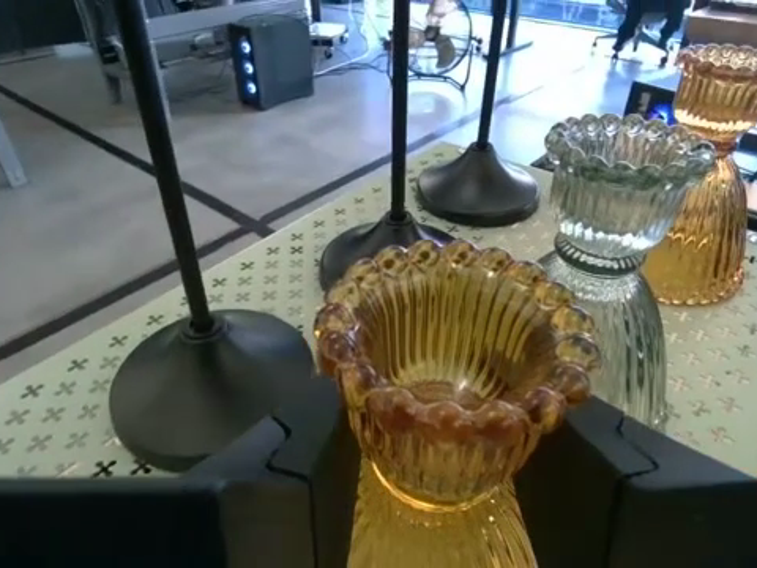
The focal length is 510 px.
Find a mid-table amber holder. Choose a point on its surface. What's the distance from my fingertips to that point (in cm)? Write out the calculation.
Where the fingertips would meet: pixel (434, 378), depth ≈ 11.0 cm
Mid-table amber holder: pixel (458, 354), depth ≈ 10.2 cm
Forward = object depth - fingertip depth = 10.2 - 11.0 = -0.8 cm
Right of the fingertips ≈ 0.4 cm
Down from the fingertips ≈ -0.6 cm
Distance = sqrt(forward^2 + right^2 + down^2) = sqrt((-0.8)^2 + 0.4^2 + (-0.6)^2) = 1.1 cm
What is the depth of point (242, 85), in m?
3.403
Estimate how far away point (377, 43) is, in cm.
430.1
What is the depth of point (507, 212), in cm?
26.7
